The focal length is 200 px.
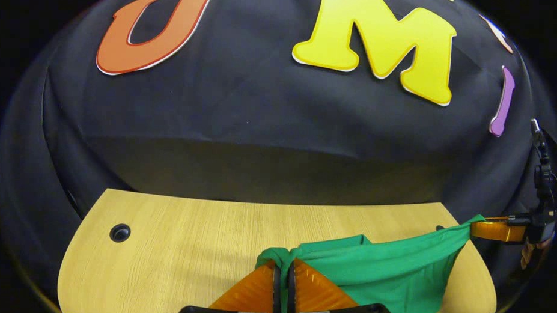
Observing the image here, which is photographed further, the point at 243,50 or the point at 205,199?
the point at 205,199

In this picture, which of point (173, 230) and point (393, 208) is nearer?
point (173, 230)

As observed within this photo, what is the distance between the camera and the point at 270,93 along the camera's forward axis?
30.0cm

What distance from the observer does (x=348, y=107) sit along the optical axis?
12.34 inches

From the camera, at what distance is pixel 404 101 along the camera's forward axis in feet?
1.019

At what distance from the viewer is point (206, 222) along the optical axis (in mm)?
338

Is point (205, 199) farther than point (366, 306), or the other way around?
point (205, 199)

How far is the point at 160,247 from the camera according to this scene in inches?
10.29

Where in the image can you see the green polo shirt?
[385,268]

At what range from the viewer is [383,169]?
0.393 metres

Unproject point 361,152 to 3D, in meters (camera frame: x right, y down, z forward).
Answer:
(0.166, -0.013, 0.362)

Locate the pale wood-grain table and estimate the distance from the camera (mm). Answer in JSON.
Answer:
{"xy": [174, 250], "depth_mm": 264}

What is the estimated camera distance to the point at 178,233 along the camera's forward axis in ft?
0.991

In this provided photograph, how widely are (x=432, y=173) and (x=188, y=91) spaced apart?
62.6cm

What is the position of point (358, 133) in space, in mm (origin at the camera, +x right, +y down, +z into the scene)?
(150, -52, 340)

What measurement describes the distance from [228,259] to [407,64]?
0.523m

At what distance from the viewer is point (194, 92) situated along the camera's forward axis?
289 mm

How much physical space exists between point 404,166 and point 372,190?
0.351 feet

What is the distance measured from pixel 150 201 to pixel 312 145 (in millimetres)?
386
